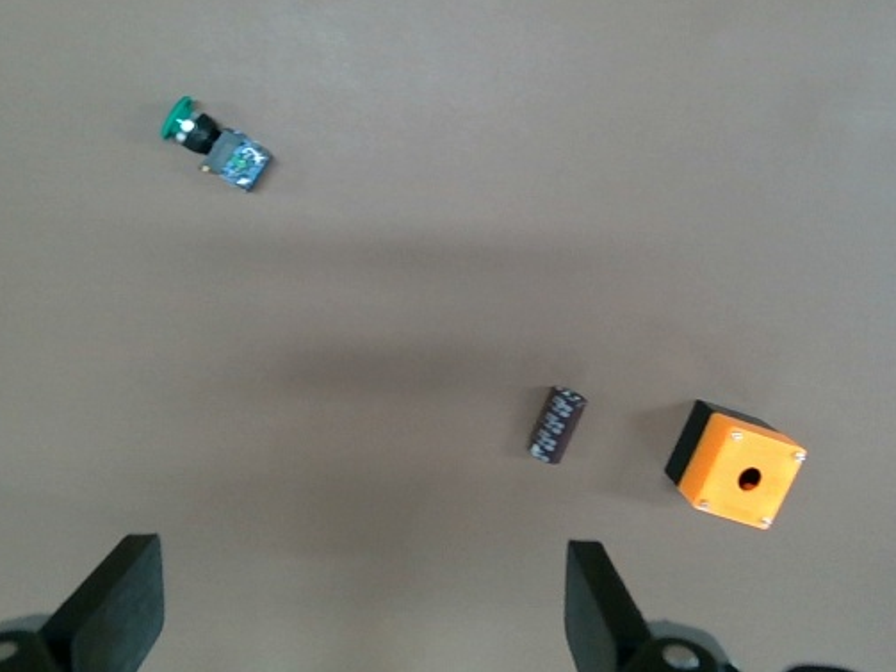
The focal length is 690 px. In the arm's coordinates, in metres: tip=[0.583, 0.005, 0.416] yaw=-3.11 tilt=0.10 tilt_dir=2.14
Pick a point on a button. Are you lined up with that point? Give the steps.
Button: pixel (214, 141)
Where the gripper would land: (370, 276)
Error right in the image ≈ -0.114 m
Error up in the image ≈ 0.110 m
Image right, in the arm's axes = (cos(yaw), sin(yaw)) = (cos(-3.11), sin(-3.11)) = (-1.000, -0.032)
Image up, in the arm's axes = (-sin(yaw), cos(yaw)) = (0.032, -1.000)
Move = error right × image right + error up × image up = -0.114 × (-1.000, -0.032) + 0.110 × (0.032, -1.000) = (0.118, -0.106) m
New position = tip + move = (0.583, 0.005) + (0.118, -0.106) = (0.701, -0.101) m
Distance to move = √(0.118² + (-0.106)²) = 0.159 m
Lined up (within 0.02 m)? 0.159 ≥ 0.02, so no
